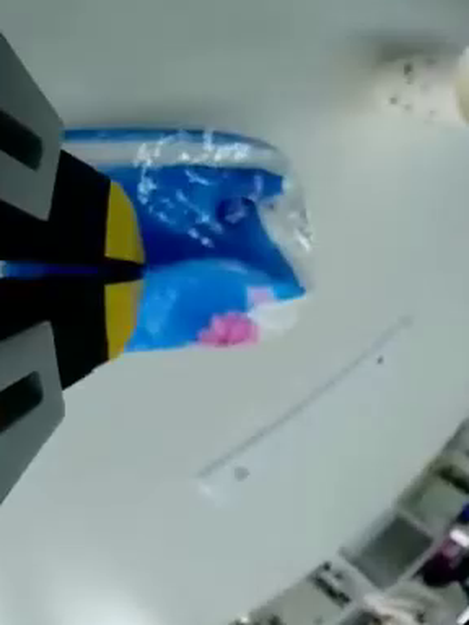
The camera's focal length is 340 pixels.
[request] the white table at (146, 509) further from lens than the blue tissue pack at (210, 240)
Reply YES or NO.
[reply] YES.
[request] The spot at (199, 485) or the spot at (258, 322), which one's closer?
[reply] Looks like the spot at (258, 322).
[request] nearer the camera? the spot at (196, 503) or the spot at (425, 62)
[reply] Looks like the spot at (425, 62).
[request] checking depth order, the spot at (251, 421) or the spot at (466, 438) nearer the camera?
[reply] The spot at (251, 421) is closer.
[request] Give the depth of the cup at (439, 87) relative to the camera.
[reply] The depth is 16.4 cm.
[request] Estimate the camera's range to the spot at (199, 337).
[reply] About 14.3 cm.
